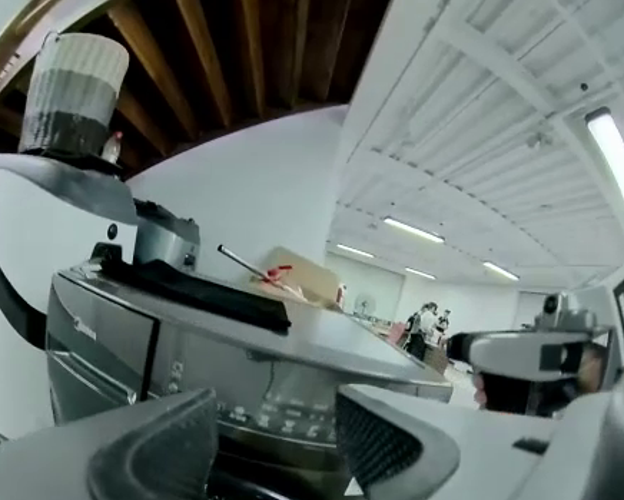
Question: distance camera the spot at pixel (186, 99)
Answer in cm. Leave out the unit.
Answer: 123.0

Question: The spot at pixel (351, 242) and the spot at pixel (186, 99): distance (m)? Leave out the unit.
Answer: 5.025

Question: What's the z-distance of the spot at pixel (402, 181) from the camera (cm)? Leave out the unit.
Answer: 301.8

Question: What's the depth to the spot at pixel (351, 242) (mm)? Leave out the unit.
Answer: 5812

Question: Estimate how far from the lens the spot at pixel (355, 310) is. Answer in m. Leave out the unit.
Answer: 5.684

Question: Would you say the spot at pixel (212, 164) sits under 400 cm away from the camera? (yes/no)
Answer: yes

